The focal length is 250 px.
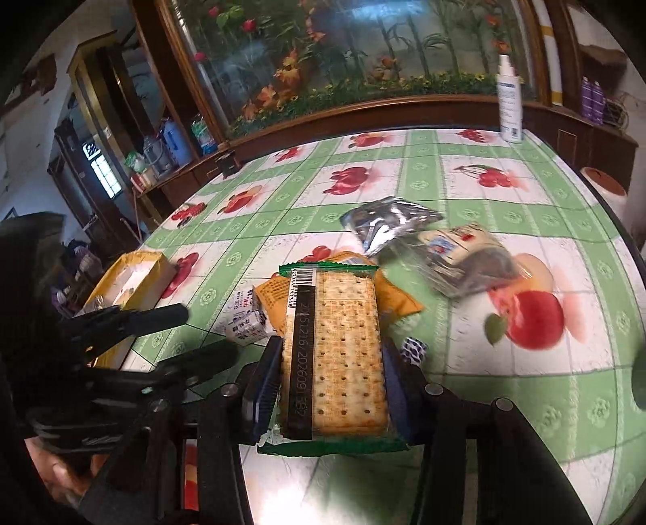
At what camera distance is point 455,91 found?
78.1 cm

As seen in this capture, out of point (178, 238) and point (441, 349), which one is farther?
point (178, 238)

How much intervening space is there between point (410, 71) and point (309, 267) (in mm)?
1213

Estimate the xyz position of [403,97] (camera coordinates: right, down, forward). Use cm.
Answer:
(33.8, -82.7, 87.9)

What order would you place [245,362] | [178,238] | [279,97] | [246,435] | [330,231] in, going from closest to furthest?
[246,435], [245,362], [330,231], [178,238], [279,97]

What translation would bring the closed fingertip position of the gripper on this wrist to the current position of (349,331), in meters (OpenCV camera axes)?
(0.008, -0.011, -0.013)

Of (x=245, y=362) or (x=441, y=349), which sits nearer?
(x=441, y=349)

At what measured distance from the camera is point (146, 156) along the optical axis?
4.091ft

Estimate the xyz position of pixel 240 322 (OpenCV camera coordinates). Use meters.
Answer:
(-0.070, 0.034, 0.184)

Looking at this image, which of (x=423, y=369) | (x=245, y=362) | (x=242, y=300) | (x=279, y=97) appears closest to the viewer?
(x=423, y=369)

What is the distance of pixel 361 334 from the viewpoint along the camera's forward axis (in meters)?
0.12

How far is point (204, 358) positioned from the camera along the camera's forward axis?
0.12 metres

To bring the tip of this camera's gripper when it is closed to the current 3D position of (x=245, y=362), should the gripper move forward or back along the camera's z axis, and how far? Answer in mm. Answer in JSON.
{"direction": "forward", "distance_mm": 49}

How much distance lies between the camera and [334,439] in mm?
84

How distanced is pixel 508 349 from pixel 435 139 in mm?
400

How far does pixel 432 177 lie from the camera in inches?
11.21

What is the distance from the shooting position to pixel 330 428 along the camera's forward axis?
0.09 m

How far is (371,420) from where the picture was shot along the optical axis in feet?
0.28

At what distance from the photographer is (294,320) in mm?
119

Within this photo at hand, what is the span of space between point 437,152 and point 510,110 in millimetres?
185

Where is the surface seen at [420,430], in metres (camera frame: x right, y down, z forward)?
(0.029, 0.048, 0.064)

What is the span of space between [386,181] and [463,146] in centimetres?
17.9

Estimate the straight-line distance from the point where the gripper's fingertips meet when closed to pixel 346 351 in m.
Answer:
0.02

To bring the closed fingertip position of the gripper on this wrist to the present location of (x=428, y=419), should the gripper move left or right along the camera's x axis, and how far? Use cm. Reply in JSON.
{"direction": "right", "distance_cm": 3.1}

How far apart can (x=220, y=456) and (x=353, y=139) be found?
550 millimetres

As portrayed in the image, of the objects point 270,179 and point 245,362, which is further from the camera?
point 270,179
